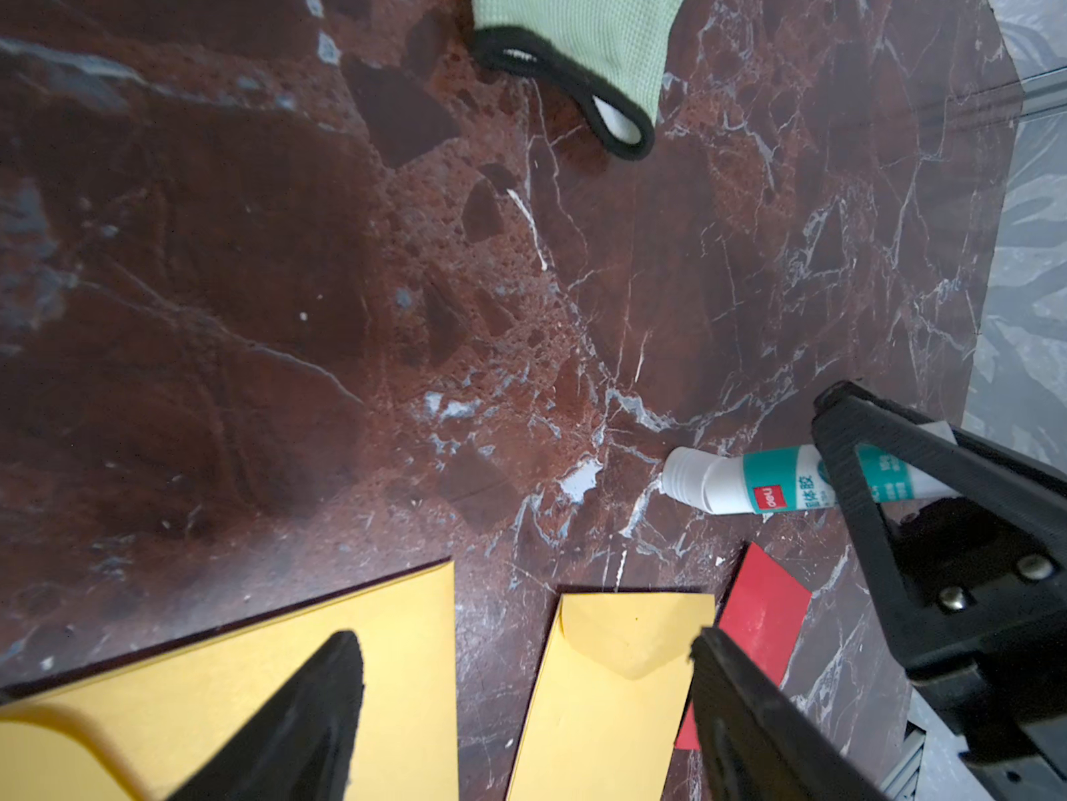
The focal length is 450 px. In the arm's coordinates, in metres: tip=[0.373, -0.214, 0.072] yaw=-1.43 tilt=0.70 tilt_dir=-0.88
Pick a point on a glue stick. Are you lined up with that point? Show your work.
Glue stick: at (783, 482)
Spot straight below the gripper: (418, 548)
Offset right in the picture ≈ 0.127 m
Offset up in the picture ≈ 0.009 m
Picture right, in the arm's axes = (cos(yaw), sin(yaw)) = (cos(-1.43), sin(-1.43)) = (0.140, -0.990)
Picture up, in the arm's axes = (-sin(yaw), cos(yaw)) = (0.990, 0.140)
Move = offset right · picture right + offset up · picture up = 0.127 · (0.140, -0.990) + 0.009 · (0.990, 0.140) = (0.027, -0.124) m
Target = tip + move = (0.373, -0.214) + (0.027, -0.124) = (0.400, -0.338) m
Distance to move = √(0.027² + (-0.124)²) = 0.127 m
Lined up (within 0.02 m)? 0.127 ≥ 0.02, so no
